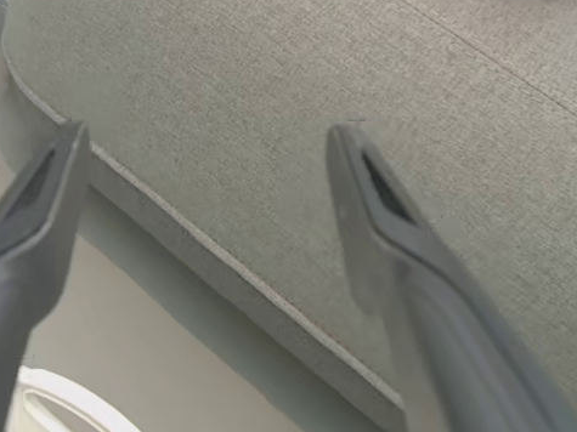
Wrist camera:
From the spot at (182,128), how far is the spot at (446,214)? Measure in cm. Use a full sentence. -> Going straight from the spot at (182,128) to the spot at (446,214) covers 16.4cm.
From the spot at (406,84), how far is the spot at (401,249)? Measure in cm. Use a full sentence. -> Going straight from the spot at (406,84) to the spot at (401,249) covers 25.0cm.
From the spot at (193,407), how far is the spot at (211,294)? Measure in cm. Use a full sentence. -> Going straight from the spot at (193,407) to the spot at (211,294) covers 10.1cm.
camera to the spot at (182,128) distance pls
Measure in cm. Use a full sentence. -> The estimated depth of the spot at (182,128) from the camera is 37.7cm.
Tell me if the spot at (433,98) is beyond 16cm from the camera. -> Yes
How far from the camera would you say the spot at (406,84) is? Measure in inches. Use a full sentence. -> Seen from the camera, the spot at (406,84) lies at a depth of 12.5in.
